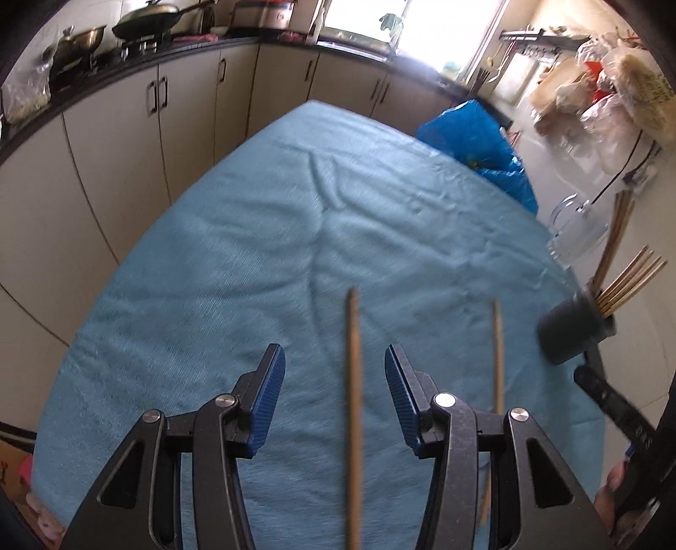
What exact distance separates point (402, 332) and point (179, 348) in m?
0.168

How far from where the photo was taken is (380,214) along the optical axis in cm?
28.1

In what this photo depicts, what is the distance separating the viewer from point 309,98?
1.187 m

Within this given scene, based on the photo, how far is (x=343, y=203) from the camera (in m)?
0.272

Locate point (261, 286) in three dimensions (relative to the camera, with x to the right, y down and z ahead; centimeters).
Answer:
(-5.6, 0.2, 19.1)

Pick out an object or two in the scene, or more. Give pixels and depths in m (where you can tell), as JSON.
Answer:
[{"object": "clear glass mug", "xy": [576, 233]}, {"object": "blue plastic bag", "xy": [477, 140], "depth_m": 0.627}, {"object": "blue-clothed desk", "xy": [237, 253], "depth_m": 0.199}]

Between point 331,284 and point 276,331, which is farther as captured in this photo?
point 331,284

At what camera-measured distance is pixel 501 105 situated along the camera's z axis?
107.8 centimetres

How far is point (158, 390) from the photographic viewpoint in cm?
12.6

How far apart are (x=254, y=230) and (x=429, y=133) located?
614 millimetres

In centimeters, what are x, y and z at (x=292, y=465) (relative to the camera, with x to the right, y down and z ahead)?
(-2.6, 11.1, 12.8)

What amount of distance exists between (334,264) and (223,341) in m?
0.111

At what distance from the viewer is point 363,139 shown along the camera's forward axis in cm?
38.6

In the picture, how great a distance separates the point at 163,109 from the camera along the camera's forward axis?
0.638 metres

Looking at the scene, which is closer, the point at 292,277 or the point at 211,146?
the point at 292,277

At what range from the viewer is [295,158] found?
0.974ft

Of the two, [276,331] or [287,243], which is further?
[287,243]

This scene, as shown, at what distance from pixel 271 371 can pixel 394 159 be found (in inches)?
15.15
